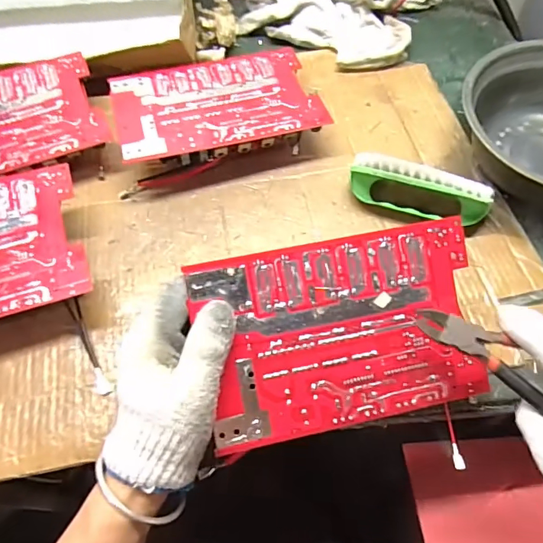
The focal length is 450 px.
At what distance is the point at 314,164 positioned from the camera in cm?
45.7

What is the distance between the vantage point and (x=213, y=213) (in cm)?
42.6

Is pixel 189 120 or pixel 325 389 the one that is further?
pixel 189 120

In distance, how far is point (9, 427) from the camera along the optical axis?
1.088 feet

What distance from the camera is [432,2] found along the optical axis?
566mm

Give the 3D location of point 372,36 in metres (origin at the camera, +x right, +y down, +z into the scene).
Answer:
(0.118, -0.273, 0.521)

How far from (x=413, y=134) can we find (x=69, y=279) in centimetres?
36.1

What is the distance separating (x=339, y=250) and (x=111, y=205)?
0.242 m

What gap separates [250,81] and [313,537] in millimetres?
491

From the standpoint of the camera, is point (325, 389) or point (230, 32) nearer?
point (325, 389)

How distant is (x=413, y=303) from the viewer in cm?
31.6

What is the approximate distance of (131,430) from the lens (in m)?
0.269

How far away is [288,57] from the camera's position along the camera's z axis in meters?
0.481

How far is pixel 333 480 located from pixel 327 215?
0.305 metres

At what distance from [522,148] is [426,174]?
0.149m

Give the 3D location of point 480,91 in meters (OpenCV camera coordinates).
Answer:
(0.198, -0.170, 0.424)

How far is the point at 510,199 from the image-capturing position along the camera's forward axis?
42.8 centimetres

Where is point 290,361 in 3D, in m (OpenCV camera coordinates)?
(0.013, 0.061, 0.305)

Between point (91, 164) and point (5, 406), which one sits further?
point (91, 164)

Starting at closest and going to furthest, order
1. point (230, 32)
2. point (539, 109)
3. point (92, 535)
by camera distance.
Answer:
point (92, 535) → point (539, 109) → point (230, 32)

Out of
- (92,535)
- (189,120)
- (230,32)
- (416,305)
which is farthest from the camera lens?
(230,32)

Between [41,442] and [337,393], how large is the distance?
219 millimetres

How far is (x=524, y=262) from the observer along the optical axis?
0.395m
